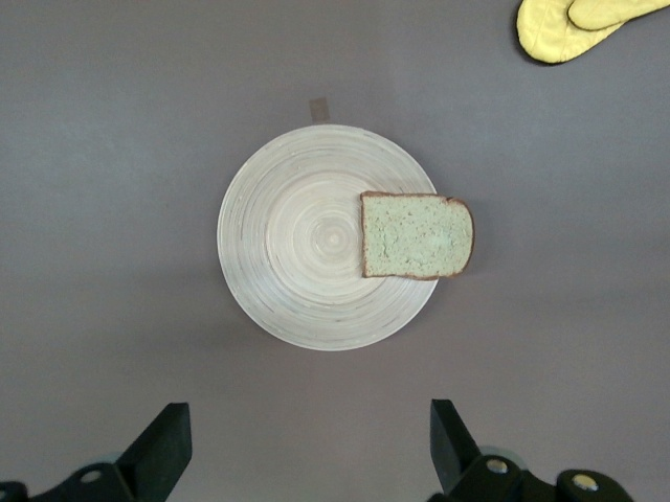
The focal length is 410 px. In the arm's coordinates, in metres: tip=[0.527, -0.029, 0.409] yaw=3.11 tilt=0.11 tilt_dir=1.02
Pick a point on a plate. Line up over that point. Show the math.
Plate: at (289, 234)
Spot straight below the gripper: (346, 246)
Offset right in the picture ≈ -0.080 m
Offset up in the picture ≈ 0.018 m
Picture right, in the arm's axes = (cos(yaw), sin(yaw)) = (cos(3.11), sin(3.11)) = (-1.000, 0.032)
Picture up, in the arm's axes = (-sin(yaw), cos(yaw)) = (-0.032, -1.000)
Move = offset right × picture right + offset up × picture up = -0.080 × (-1.000, 0.032) + 0.018 × (-0.032, -1.000) = (0.079, -0.021) m
Target = tip + move = (0.527, -0.029) + (0.079, -0.021) = (0.606, -0.050) m
Distance to move = √(0.079² + (-0.021)²) = 0.082 m
Lined up to begin with (within 0.02 m)? 0.082 ≥ 0.02, so no
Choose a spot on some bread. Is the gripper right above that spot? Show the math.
Bread: at (417, 234)
Spot straight below the gripper: (346, 246)
Offset right in the picture ≈ 0.091 m
Offset up in the picture ≈ 0.021 m
Picture right, in the arm's axes = (cos(yaw), sin(yaw)) = (cos(3.11), sin(3.11)) = (-1.000, 0.032)
Picture up, in the arm's axes = (-sin(yaw), cos(yaw)) = (-0.032, -1.000)
Move = offset right × picture right + offset up × picture up = 0.091 × (-1.000, 0.032) + 0.021 × (-0.032, -1.000) = (-0.092, -0.018) m
Target = tip + move = (0.527, -0.029) + (-0.092, -0.018) = (0.435, -0.047) m
Distance to move = √((-0.092)² + (-0.018)²) = 0.094 m
Lined up (within 0.02 m)? 0.094 ≥ 0.02, so no
